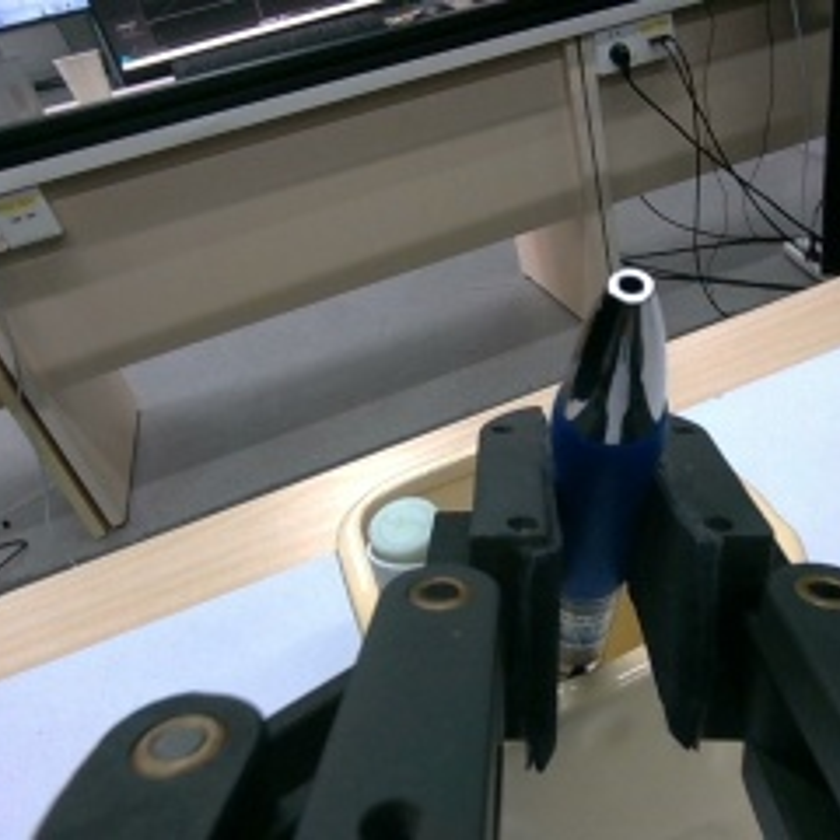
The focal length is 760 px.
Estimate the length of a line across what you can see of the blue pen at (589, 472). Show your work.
True size ≈ 1.2 cm
Opposite edges: (554, 472), (652, 472)
Size in pixels = 652 - 554 = 98 px
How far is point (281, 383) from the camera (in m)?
2.01
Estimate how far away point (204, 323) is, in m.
1.49
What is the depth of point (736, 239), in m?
2.00
